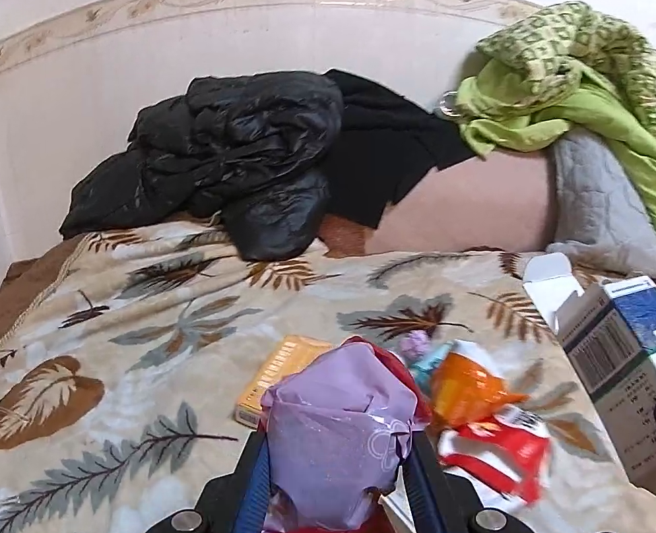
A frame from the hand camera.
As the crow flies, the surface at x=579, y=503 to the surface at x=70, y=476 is 398mm.
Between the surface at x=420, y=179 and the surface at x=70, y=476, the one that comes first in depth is the surface at x=70, y=476.
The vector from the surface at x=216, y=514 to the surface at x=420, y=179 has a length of 694mm.
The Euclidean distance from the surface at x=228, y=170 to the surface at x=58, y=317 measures 338mm.
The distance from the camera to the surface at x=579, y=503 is 222mm.
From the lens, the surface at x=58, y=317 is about 450mm away.
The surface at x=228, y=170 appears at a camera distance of 627mm.
